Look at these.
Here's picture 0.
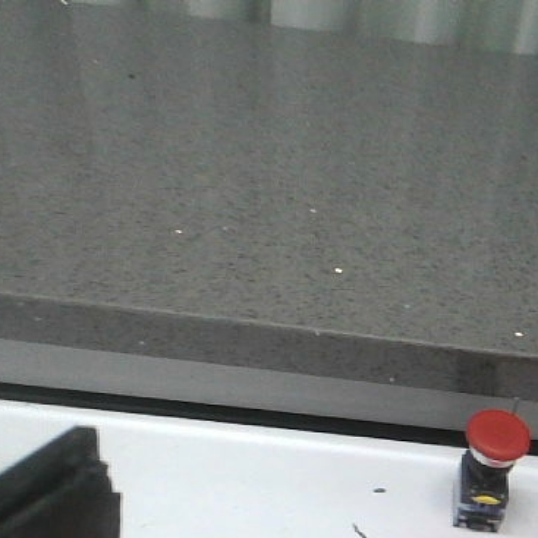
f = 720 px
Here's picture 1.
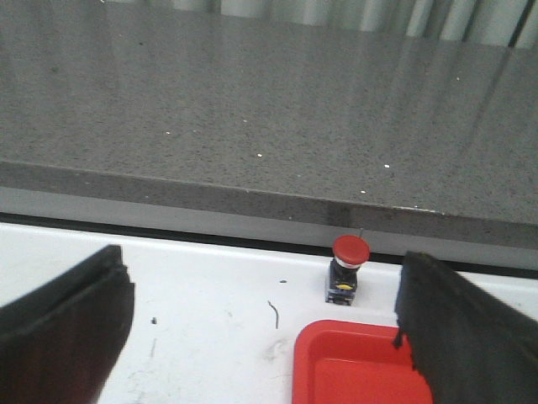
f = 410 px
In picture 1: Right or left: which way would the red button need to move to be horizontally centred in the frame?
Left.
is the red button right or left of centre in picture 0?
Right.
